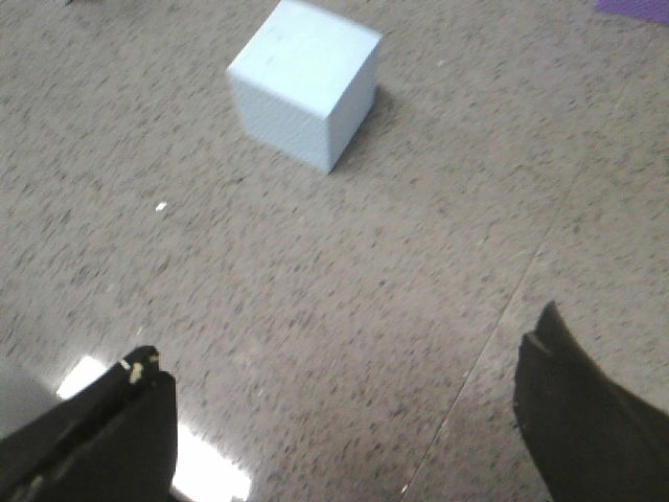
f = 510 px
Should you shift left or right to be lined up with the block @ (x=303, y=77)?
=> left
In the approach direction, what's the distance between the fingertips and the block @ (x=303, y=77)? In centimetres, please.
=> ~17.3 centimetres
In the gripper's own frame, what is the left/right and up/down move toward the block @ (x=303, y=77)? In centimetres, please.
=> left: 1.6 centimetres; up: 5.7 centimetres
